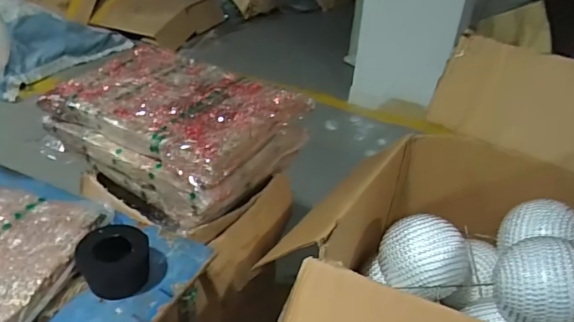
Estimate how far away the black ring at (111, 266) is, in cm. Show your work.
Edges: (111, 224), (111, 300)
True size ≈ 13.0 cm
Apparent size = 300 - 224 = 76 px
Focal length ≈ 480 px
Depth = focal length · true size / apparent size = 480 · 13.0 / 76 = 82.1 cm
